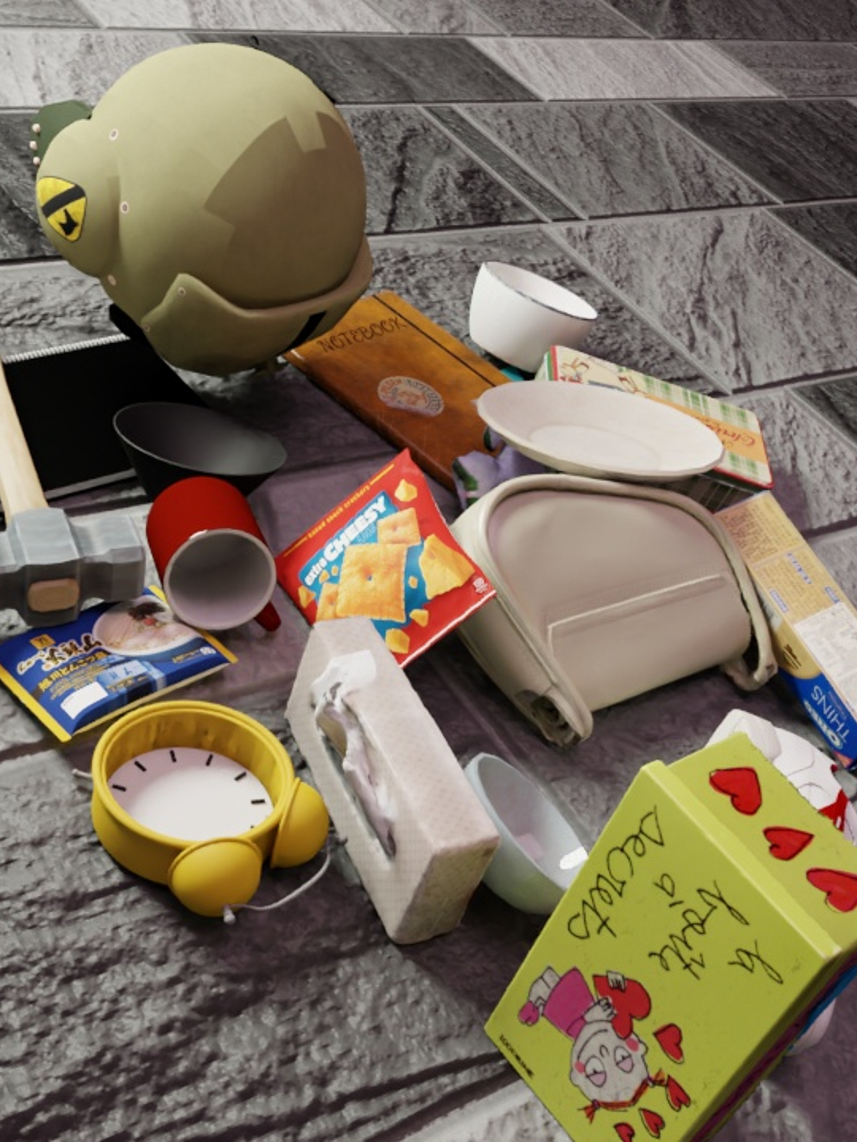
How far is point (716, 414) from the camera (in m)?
1.216
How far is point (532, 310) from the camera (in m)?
1.276
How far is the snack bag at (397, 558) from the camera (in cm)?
97.3
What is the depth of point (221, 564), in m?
0.926
